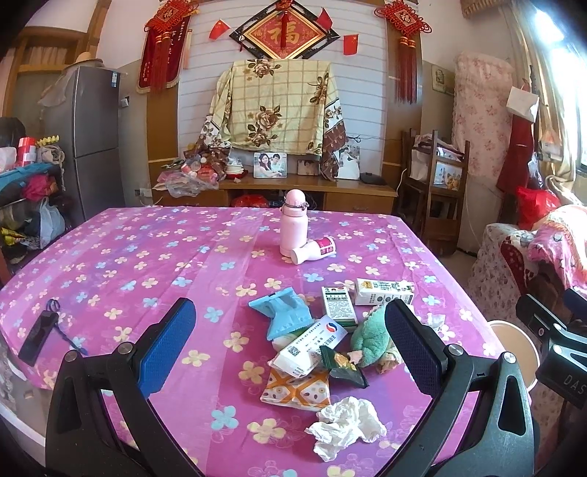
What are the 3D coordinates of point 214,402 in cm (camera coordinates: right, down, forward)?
(-10.0, 21.3, 22.7)

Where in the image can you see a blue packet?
(286, 312)

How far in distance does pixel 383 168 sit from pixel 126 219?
1.858 metres

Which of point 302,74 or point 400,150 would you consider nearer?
point 302,74

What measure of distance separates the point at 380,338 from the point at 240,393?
0.672 ft

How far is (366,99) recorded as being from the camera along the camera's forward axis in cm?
150.9

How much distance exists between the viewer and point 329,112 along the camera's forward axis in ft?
4.583

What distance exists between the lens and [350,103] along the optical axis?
153.5 centimetres

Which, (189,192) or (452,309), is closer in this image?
(452,309)

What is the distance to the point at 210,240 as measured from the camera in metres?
0.640

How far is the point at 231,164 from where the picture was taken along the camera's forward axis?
156.4 centimetres

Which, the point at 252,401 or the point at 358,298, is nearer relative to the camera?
the point at 252,401

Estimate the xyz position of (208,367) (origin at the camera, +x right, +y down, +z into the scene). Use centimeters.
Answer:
(-12.1, 18.7, 27.9)

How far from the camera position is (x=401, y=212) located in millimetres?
1769

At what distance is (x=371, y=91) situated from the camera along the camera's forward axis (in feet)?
4.839

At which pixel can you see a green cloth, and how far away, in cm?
(371, 336), 27.8 cm

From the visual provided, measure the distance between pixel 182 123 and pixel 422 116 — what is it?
2.071 metres

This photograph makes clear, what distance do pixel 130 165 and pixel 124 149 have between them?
0.600 ft

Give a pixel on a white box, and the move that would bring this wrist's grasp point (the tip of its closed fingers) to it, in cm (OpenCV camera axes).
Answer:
(312, 347), offset (2.9, 10.5, 14.1)

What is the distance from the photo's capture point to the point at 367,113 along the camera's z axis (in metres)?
1.562

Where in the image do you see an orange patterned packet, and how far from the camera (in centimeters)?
[297,389], 22.8 centimeters

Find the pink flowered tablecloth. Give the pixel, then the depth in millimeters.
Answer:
(147,257), 533 millimeters

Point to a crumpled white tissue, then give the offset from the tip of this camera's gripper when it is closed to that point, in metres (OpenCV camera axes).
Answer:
[347, 422], offset (0.064, 0.170, 0.056)
